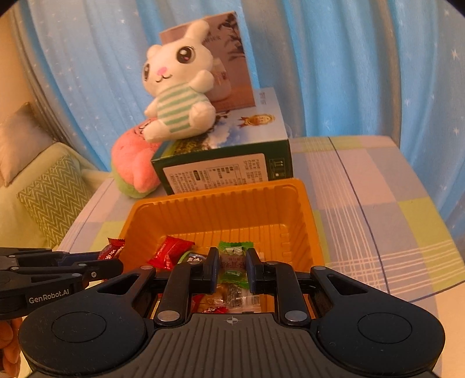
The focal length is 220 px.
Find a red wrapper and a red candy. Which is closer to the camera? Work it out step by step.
Red wrapper: pixel (113, 249), depth ≈ 19.5 cm
Red candy: pixel (170, 251), depth ≈ 29.7 cm
Depths: 19.5 < 29.7
Closer to the camera: red wrapper
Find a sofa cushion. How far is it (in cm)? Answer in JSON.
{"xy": [55, 197], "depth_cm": 85.1}
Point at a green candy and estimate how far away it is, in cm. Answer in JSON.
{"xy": [234, 252], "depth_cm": 13.9}
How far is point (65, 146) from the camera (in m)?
1.02
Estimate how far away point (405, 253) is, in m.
0.23
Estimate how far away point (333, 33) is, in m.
0.37
